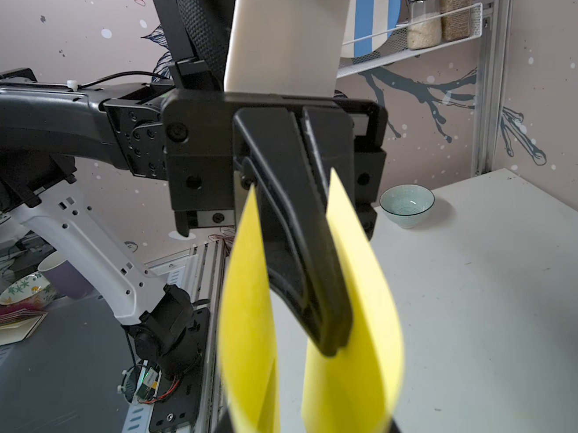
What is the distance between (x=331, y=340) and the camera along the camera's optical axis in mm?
76

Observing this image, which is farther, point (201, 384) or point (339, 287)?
point (201, 384)

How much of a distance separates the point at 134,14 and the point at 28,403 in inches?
26.75

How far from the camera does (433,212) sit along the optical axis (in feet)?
2.18

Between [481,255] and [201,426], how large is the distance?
53.7 cm

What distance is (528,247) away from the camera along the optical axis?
52.2 centimetres

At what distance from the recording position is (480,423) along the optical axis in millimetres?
355

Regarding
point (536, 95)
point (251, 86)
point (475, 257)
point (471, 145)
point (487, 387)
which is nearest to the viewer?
point (251, 86)

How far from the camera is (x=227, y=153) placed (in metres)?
0.12

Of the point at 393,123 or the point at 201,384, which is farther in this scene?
the point at 393,123

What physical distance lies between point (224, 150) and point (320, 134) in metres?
0.04

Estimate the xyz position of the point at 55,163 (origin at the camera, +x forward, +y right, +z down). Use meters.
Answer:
(0.368, -0.280, -0.061)

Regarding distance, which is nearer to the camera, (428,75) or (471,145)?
(428,75)

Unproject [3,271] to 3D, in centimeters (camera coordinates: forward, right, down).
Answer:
(123.6, -111.9, 19.9)

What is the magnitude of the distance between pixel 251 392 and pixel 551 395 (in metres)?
0.47

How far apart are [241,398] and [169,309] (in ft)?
1.49

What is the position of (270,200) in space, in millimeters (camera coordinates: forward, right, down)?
(98, -6, -5)

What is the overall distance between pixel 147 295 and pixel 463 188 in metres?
0.70

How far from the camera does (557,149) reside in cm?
57.6

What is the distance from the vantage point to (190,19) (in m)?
0.17

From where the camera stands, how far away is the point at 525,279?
47.8 centimetres

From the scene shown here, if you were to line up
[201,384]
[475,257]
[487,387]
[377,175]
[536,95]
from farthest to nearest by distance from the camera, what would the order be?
[536,95]
[475,257]
[201,384]
[487,387]
[377,175]

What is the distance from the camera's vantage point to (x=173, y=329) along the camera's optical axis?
47.3cm
